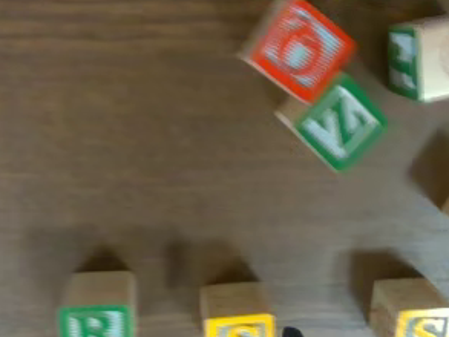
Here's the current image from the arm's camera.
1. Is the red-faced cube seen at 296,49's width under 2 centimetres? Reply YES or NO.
NO
